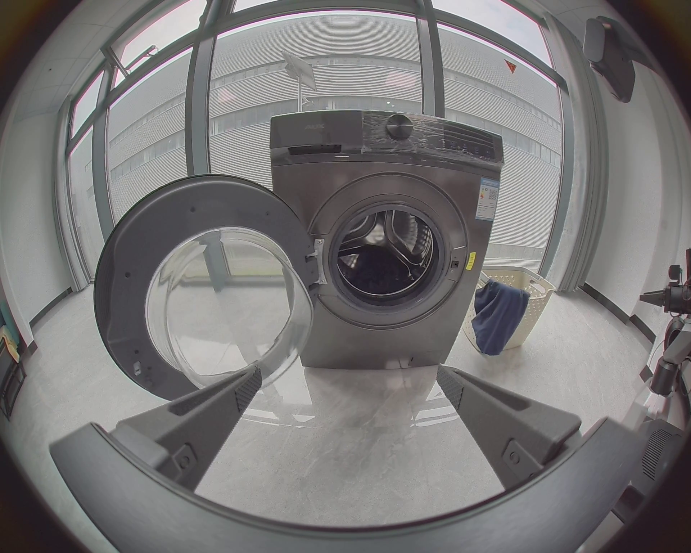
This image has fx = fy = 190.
How far does the camera sit from the surface at x=231, y=138? I need it in millimetres. A rough figure will do. Answer: 938 mm
From the viewpoint of this shot, is the surface at x=283, y=198 under 300 mm away? True or false? Answer: False
For this photo, is the surface at x=312, y=162 or the surface at x=493, y=312 closer to the camera? Answer: The surface at x=312, y=162
What's the depth to the surface at x=469, y=142? I need it in millimetres. A rough figure will do. Answer: 332 mm
Distance of the surface at x=271, y=407 from the lens? I need it in millimetres. A rough figure will do. Answer: 548 mm
